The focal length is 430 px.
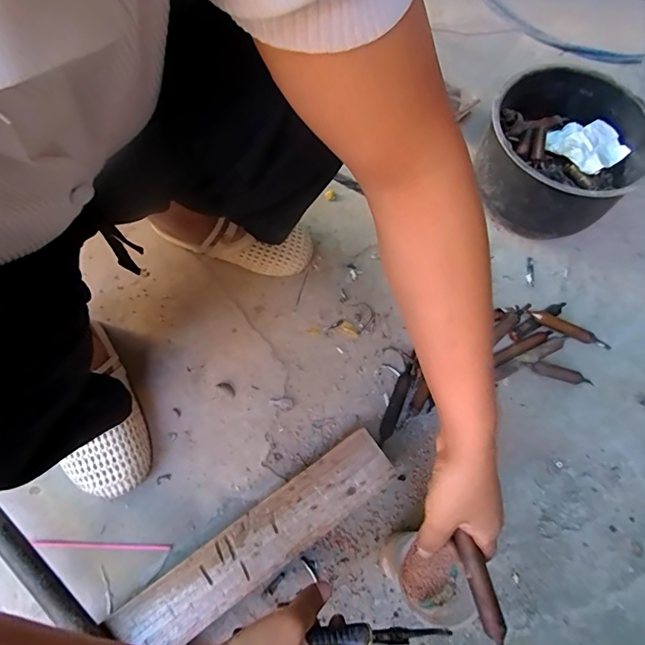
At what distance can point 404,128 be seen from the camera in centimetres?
24.4

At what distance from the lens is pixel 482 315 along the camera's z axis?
0.302 m

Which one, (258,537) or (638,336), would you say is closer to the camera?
(258,537)

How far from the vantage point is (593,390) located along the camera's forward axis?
0.616 metres

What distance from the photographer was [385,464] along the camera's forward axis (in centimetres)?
51.2

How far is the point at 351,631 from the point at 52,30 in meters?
0.414

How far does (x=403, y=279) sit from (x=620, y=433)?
0.490 m

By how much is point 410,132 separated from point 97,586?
592 millimetres

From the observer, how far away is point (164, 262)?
651 millimetres

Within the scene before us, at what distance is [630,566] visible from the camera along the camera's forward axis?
0.540m

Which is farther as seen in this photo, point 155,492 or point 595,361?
point 595,361

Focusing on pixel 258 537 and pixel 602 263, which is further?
pixel 602 263

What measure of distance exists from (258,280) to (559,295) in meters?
0.460

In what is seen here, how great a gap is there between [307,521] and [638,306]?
0.587 meters

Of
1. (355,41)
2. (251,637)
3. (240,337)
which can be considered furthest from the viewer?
(240,337)

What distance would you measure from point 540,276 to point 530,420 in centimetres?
22.1

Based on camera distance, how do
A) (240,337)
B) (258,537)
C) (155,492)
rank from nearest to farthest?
(258,537) → (155,492) → (240,337)

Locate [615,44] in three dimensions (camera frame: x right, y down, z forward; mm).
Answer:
(581, -552, 855)

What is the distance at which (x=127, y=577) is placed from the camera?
0.517 meters

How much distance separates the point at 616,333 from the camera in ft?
2.101

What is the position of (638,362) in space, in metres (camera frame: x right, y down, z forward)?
(0.456, 0.058, 0.622)

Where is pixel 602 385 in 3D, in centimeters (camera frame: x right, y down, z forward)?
(40.0, 9.0, 61.7)

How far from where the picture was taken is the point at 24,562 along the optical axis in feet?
1.509
